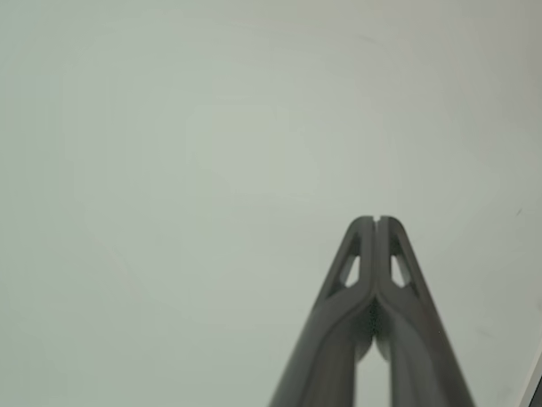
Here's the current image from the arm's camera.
the spot at <5, 277> camera depth (cm) = 86.9
lens-to-spot at <305, 95> distance (cm) = 62.8
the spot at <519, 342> camera distance (cm) = 78.9
sensor-to-spot at <133, 321> distance (cm) = 89.2
the spot at <475, 197> z distance from camera (cm) = 65.5
depth reading for the spot at <101, 150> (cm) = 72.4
3D distance between the spot at <5, 277> and the spot at <305, 95> (cm) = 61.9
